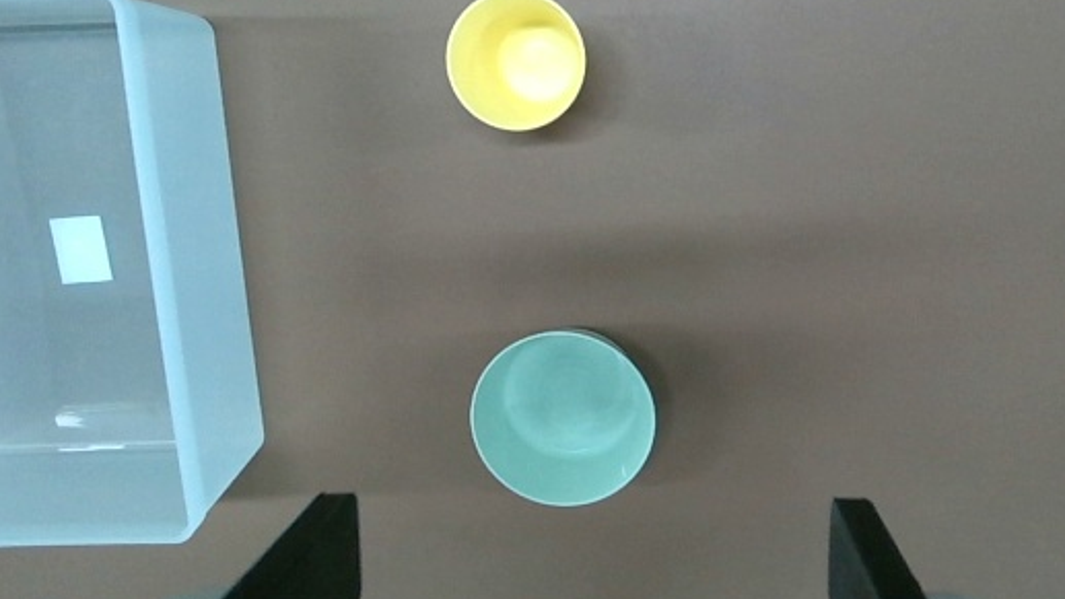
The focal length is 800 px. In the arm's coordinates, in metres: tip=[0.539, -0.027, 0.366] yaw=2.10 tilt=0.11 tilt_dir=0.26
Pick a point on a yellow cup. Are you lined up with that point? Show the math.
Yellow cup: at (516, 60)
Spot straight below the gripper: (650, 190)
Offset right in the picture ≈ -0.085 m
Offset up in the picture ≈ 0.088 m
Picture right, in the arm's axes = (cos(yaw), sin(yaw)) = (cos(2.10), sin(2.10)) = (-0.505, 0.863)
Picture up, in the arm's axes = (-sin(yaw), cos(yaw)) = (-0.863, -0.505)
Move = offset right * picture right + offset up * picture up = -0.085 * (-0.505, 0.863) + 0.088 * (-0.863, -0.505) = (-0.033, -0.118) m
New position = tip + move = (0.539, -0.027) + (-0.033, -0.118) = (0.506, -0.145) m
Length of the move = sqrt((-0.033)^2 + (-0.118)^2) = 0.123 m
Lined up (within 0.02 m)? 0.123 >= 0.02, so no
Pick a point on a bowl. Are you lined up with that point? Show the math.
Bowl: at (563, 416)
Spot straight below the gripper: (650, 190)
Offset right in the picture ≈ -0.066 m
Offset up in the picture ≈ -0.163 m
Picture right, in the arm's axes = (cos(yaw), sin(yaw)) = (cos(2.10), sin(2.10)) = (-0.505, 0.863)
Picture up, in the arm's axes = (-sin(yaw), cos(yaw)) = (-0.863, -0.505)
Move = offset right * picture right + offset up * picture up = -0.066 * (-0.505, 0.863) + (-0.163) * (-0.863, -0.505) = (0.174, 0.025) m
New position = tip + move = (0.539, -0.027) + (0.174, 0.025) = (0.713, -0.002) m
Length of the move = sqrt(0.174^2 + 0.025^2) = 0.176 m
Lined up (within 0.02 m)? 0.176 >= 0.02, so no
